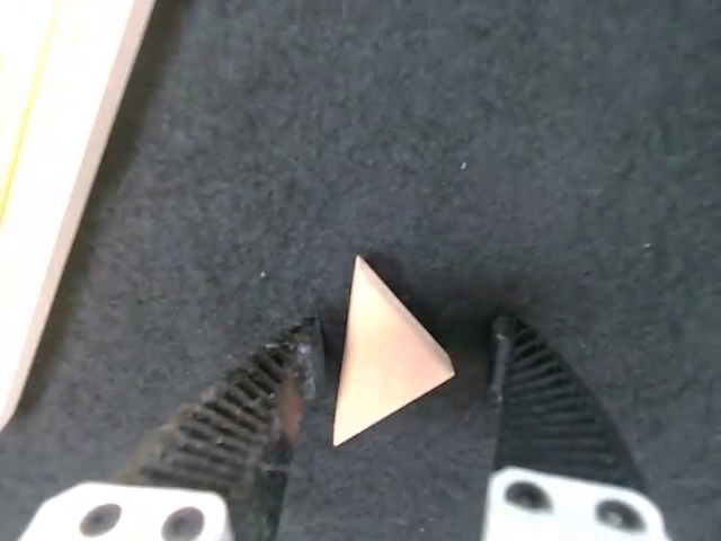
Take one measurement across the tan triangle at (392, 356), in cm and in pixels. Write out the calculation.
Actual span ≈ 2.3 cm
Endpoints: (345, 350), (450, 364)
Span in the image = √((450 - 345)² + (364 - 350)²) = 106 px
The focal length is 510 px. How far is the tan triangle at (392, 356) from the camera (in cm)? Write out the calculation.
Distance = focal length × actual span / span in the image = 510 × 2.3 / 106 = 11.1 cm
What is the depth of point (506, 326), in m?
0.111
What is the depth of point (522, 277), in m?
0.110
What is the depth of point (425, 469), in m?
0.137
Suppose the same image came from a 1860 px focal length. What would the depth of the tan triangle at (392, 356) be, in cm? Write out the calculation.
Distance = focal length × actual span / span in the image = 1860 × 2.3 / 106 = 40.4 cm
